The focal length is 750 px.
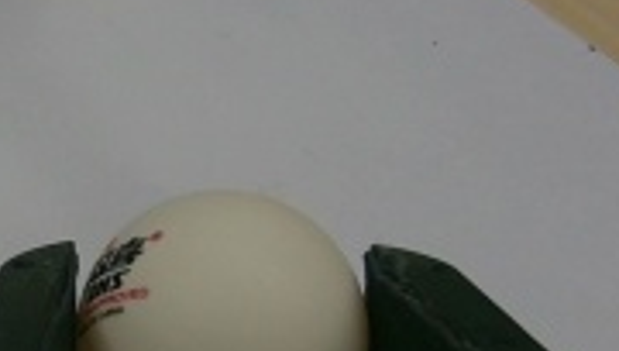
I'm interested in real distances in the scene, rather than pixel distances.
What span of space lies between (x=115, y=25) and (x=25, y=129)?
52 millimetres

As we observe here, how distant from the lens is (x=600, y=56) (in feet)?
0.94

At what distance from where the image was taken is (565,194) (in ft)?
0.80

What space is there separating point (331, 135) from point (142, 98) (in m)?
0.06

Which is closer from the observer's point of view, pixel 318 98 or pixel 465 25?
pixel 318 98

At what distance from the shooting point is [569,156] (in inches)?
10.01

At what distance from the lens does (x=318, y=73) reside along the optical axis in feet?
0.81

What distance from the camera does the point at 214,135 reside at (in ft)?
0.73

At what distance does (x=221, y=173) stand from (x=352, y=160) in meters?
0.04

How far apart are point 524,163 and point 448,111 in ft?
0.09

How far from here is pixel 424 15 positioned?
0.916 ft

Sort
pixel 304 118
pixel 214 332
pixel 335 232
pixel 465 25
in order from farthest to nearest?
pixel 465 25 → pixel 304 118 → pixel 335 232 → pixel 214 332

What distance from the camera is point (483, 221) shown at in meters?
0.23

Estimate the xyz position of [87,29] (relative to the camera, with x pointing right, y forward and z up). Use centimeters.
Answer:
(-7.0, 23.5, 4.7)

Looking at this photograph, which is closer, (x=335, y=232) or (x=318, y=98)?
(x=335, y=232)

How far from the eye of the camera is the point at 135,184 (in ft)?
0.67

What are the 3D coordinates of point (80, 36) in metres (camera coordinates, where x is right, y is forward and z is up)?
(-0.072, 0.232, 0.044)

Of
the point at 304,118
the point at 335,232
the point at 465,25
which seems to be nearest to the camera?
the point at 335,232

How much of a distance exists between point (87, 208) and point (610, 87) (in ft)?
0.60

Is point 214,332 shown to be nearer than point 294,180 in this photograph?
Yes

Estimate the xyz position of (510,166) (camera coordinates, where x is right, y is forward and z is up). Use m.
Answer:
(0.059, 0.245, 0.002)

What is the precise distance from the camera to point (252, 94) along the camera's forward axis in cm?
23.6
